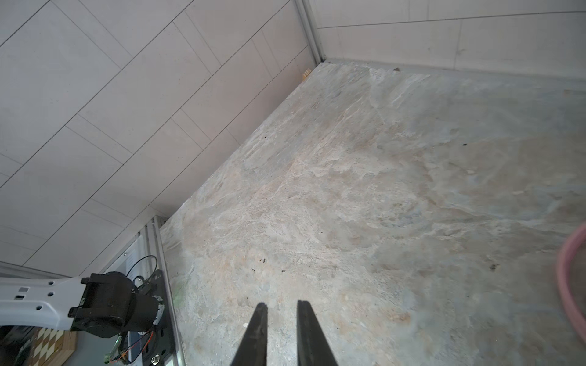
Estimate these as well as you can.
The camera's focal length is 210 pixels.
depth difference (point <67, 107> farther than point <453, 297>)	0.216 m
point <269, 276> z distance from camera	0.372 m
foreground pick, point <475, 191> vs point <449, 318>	point <449, 318>
